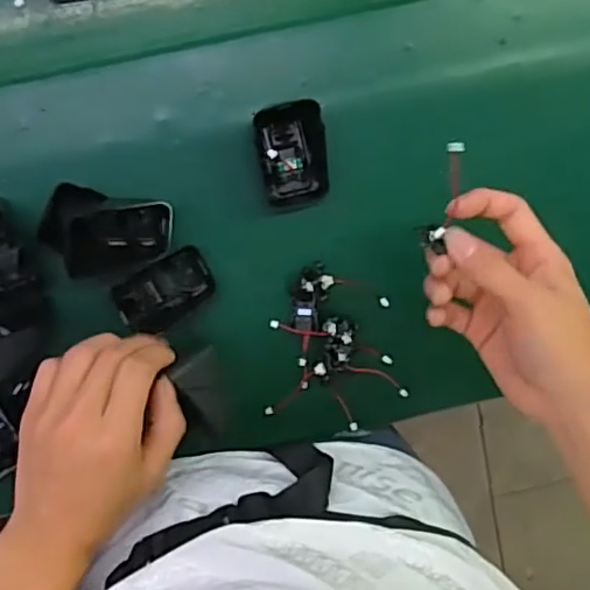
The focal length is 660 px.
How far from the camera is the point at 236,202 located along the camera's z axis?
1.526 ft

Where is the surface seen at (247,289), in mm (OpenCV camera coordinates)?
(-34, -4, 477)

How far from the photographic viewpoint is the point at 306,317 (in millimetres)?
475

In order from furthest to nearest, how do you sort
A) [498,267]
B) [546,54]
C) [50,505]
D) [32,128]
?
[546,54]
[32,128]
[498,267]
[50,505]

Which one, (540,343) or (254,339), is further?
(254,339)

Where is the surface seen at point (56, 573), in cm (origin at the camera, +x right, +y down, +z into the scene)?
(-12.5, 14.5, 34.2)

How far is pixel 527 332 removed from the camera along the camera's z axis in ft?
1.23

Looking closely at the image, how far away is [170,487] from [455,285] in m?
0.22

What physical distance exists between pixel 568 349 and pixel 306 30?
0.26 m

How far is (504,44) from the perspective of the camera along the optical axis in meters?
0.46

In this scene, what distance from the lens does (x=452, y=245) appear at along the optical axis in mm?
392

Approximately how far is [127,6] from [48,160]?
0.11 metres

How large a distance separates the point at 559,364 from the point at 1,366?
348mm

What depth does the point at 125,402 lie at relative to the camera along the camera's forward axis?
35.0cm

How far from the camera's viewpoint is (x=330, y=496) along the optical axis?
1.325 ft

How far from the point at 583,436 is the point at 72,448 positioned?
0.892 feet

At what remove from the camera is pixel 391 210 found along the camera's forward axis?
19.42 inches

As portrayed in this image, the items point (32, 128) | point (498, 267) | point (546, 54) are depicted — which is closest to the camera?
point (498, 267)

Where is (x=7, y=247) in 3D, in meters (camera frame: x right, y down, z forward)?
(-0.195, -0.032, 0.441)

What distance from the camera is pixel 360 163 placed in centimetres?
47.8

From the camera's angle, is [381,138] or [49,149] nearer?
[49,149]

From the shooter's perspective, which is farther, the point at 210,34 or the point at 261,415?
the point at 261,415

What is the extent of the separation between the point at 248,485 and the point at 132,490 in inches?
3.01
